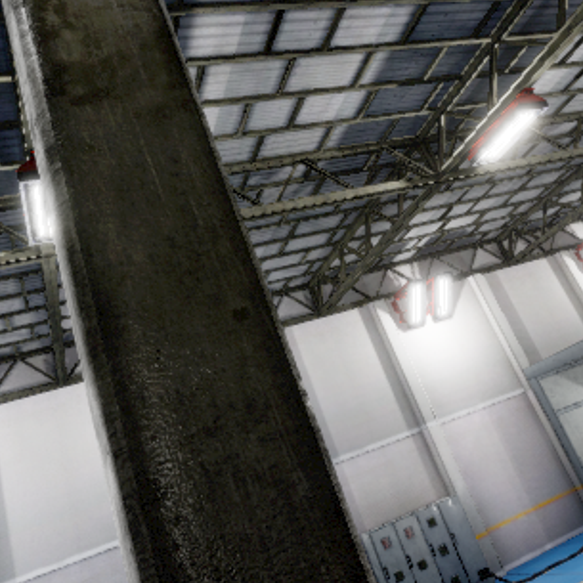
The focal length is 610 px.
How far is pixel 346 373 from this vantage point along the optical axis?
18437mm

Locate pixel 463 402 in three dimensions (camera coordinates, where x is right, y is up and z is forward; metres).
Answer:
(5.19, -3.21, 19.16)

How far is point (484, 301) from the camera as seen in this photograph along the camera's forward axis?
20.6m

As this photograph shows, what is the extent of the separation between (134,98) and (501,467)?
19.1 m

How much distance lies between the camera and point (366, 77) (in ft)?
32.6

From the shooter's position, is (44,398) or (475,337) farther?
(475,337)

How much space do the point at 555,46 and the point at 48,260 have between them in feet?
27.8

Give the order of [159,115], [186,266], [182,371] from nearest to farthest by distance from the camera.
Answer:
[182,371] < [186,266] < [159,115]

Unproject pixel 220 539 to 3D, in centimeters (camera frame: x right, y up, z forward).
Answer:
(-14, -46, 123)

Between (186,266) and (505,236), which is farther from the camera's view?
(505,236)

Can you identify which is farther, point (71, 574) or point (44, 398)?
point (44, 398)

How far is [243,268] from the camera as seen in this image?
58.0 inches

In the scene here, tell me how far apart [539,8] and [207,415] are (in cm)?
1083

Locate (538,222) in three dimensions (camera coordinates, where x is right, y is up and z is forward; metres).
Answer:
(8.99, 2.63, 22.37)

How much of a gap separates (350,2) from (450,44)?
2.54 m

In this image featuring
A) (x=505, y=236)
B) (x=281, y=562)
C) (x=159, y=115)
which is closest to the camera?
(x=281, y=562)

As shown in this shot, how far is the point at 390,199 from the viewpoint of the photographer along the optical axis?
1534 cm

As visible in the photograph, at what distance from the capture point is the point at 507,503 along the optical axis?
18.3 metres

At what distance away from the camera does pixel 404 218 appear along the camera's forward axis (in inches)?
540

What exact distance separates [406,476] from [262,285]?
1731 centimetres

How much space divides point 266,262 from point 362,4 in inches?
353

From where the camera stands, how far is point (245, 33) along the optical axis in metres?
7.97

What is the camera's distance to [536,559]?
17611mm
